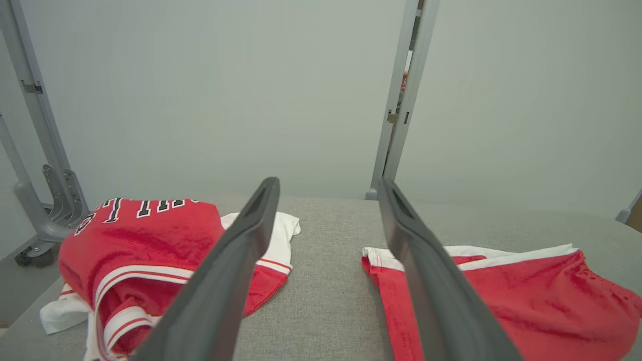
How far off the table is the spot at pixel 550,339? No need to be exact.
It's 25 mm up.
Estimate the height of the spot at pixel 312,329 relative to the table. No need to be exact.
It's 0 mm up.
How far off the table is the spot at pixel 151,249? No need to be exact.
It's 51 mm up.
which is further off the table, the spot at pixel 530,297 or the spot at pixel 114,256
The spot at pixel 114,256 is higher.
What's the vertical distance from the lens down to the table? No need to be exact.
The camera is at 248 mm.
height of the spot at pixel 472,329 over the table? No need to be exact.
It's 198 mm up.
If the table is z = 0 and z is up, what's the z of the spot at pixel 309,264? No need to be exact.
Its height is 0 mm.
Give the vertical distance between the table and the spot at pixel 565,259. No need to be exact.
It's 47 mm up.
